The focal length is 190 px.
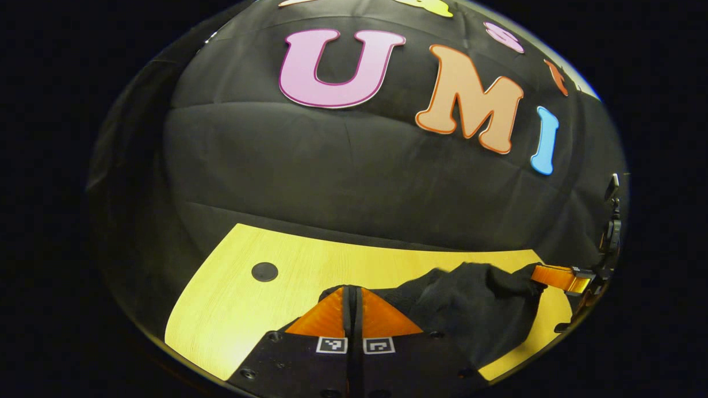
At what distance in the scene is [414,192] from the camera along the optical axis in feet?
1.460

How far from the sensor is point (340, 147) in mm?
388

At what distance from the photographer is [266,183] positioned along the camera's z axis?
423 millimetres

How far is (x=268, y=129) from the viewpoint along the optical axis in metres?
0.362

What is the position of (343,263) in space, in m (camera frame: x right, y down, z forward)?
(-0.023, 0.155, 0.361)

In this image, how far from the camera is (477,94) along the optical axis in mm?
298

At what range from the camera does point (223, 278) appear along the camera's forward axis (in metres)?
0.233

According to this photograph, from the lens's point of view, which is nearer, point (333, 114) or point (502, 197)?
point (333, 114)

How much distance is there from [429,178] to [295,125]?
349 millimetres

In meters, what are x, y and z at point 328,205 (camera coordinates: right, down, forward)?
(-0.066, 0.017, 0.459)

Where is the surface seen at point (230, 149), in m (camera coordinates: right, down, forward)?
(-0.316, -0.147, 0.374)

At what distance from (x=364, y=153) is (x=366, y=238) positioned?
270 millimetres

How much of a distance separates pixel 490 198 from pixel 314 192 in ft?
1.610

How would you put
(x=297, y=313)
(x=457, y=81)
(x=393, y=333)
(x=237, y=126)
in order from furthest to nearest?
(x=237, y=126), (x=457, y=81), (x=297, y=313), (x=393, y=333)

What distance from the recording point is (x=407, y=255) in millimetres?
422

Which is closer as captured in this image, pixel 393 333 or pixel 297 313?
pixel 393 333

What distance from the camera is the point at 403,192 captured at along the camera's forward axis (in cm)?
44.6

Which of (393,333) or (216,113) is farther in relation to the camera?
(216,113)

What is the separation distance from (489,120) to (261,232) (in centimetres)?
65.3

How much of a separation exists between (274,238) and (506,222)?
0.711 meters

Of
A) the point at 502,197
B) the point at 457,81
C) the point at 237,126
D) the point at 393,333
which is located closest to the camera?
the point at 393,333

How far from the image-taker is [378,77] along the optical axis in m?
0.313

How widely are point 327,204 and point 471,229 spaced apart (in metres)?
0.442
